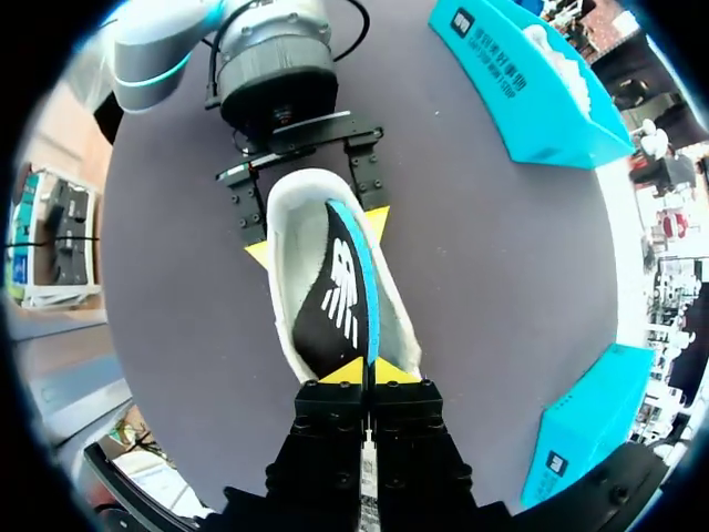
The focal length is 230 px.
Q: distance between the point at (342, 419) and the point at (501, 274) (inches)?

9.9

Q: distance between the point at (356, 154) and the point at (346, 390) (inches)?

6.1

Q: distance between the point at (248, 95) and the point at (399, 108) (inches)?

8.6

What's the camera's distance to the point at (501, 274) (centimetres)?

25.0

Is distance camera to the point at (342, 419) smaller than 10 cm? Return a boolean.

True

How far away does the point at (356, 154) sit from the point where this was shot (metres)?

0.159

